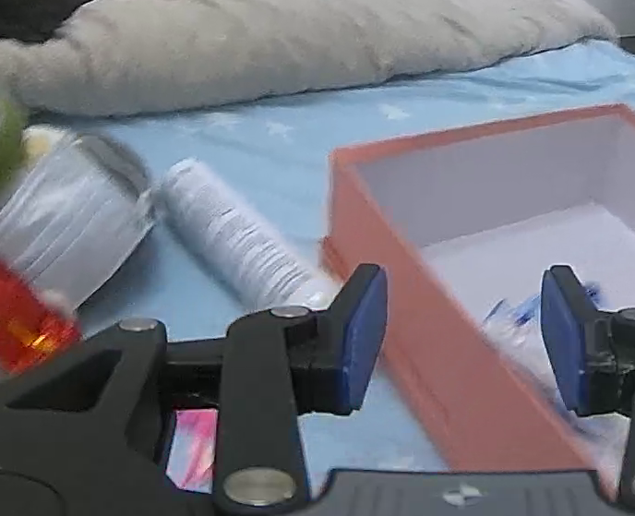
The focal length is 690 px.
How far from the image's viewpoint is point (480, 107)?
2.696ft

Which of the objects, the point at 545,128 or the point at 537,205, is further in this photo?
the point at 537,205

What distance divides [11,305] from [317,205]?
1.025 feet

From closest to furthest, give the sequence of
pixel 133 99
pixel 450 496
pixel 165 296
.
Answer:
pixel 450 496 < pixel 165 296 < pixel 133 99

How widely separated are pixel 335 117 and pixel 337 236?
0.263m

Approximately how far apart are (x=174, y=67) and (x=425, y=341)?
433 millimetres

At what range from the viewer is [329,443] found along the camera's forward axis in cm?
46.1

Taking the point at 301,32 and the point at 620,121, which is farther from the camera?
the point at 301,32

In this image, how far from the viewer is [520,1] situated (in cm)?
102.3

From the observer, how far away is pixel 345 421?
47.6 centimetres

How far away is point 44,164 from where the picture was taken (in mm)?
467

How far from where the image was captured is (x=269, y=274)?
1.698 feet

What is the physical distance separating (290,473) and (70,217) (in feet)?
1.455

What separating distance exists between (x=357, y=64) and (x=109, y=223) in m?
0.413

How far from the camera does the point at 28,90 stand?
65.5 centimetres

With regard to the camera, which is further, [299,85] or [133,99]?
[299,85]

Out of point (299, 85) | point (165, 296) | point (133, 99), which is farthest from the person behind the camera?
point (299, 85)

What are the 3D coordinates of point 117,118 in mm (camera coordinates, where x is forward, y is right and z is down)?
(732, -224, -143)

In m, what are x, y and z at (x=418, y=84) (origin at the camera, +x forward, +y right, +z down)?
(0.847, 0.126, -0.218)

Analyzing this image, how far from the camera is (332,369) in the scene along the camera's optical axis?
0.337ft

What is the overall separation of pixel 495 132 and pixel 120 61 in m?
0.394

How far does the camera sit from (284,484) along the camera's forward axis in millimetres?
69

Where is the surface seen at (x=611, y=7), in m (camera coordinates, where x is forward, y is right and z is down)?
(2.213, 1.048, -0.890)
